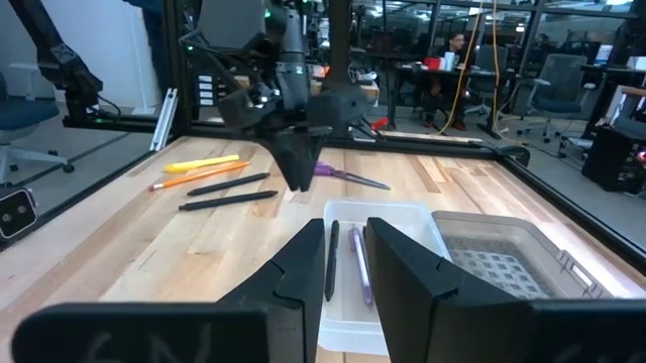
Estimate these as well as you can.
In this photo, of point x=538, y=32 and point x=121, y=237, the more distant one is point x=538, y=32.
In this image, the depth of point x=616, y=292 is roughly 0.336 m.
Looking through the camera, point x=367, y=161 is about 0.660 m away.
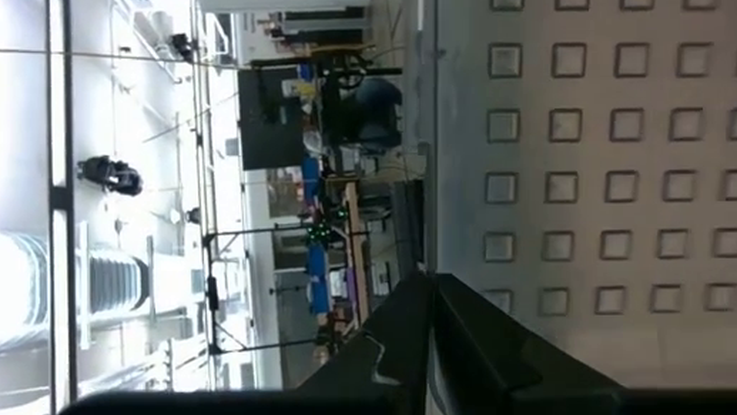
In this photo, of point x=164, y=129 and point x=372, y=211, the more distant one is point x=164, y=129.
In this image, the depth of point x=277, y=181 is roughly 4.453 m.
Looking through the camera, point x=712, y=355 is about 0.121 m away.
